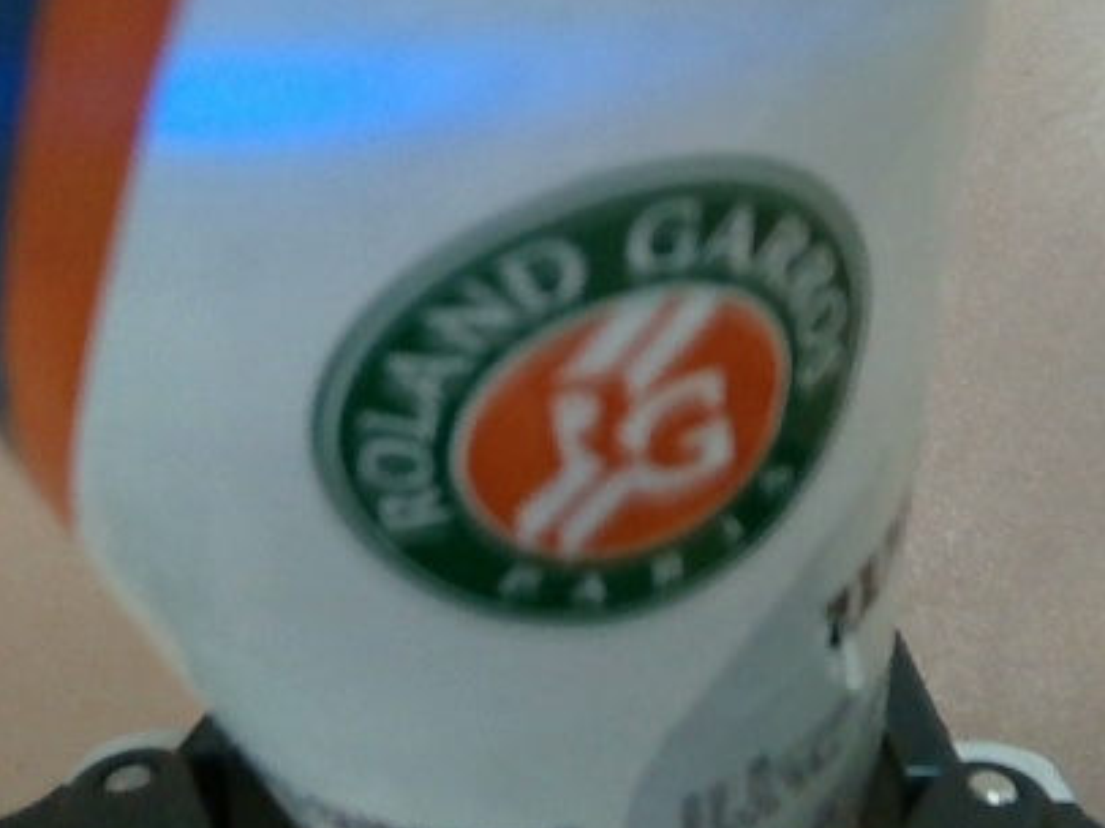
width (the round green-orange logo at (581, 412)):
0.040 m.
